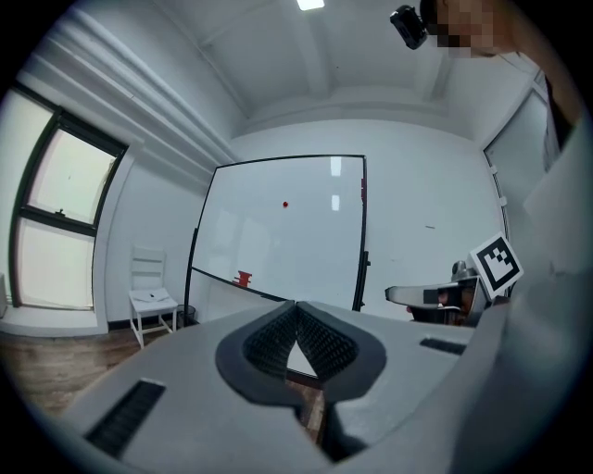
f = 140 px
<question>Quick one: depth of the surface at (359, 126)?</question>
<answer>46.5 inches.</answer>
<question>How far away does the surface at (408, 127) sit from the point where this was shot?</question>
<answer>40.4 inches.</answer>
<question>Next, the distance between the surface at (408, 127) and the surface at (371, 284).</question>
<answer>64.7 inches.</answer>
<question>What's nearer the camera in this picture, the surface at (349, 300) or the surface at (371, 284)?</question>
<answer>The surface at (349, 300).</answer>
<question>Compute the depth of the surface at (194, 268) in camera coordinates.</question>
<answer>38.1 inches.</answer>
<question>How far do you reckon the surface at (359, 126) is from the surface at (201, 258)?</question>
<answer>76.6 inches.</answer>
